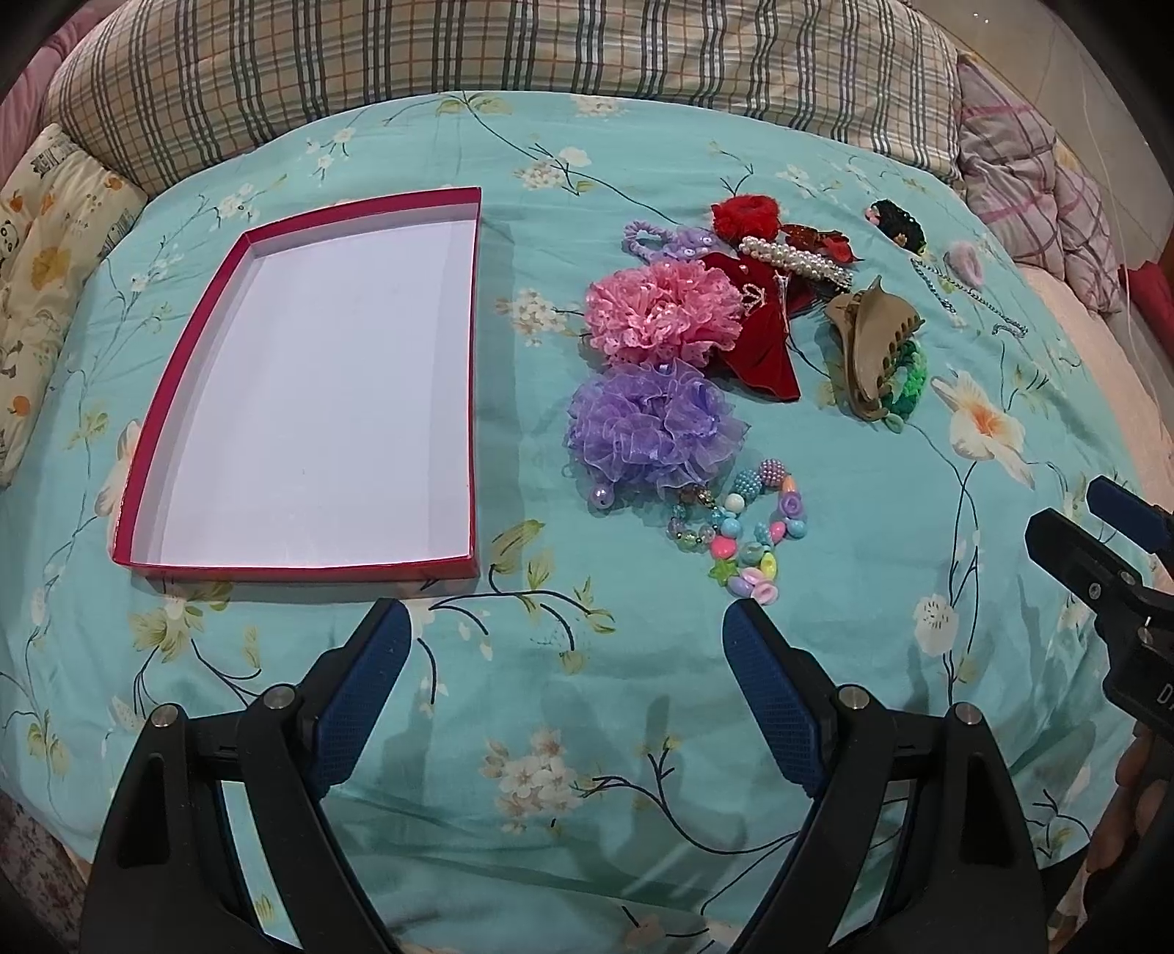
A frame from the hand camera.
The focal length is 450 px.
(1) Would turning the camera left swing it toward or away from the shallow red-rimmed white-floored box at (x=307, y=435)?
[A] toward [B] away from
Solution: [A]
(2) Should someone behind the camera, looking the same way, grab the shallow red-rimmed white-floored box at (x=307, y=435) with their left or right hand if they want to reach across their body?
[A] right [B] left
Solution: [A]
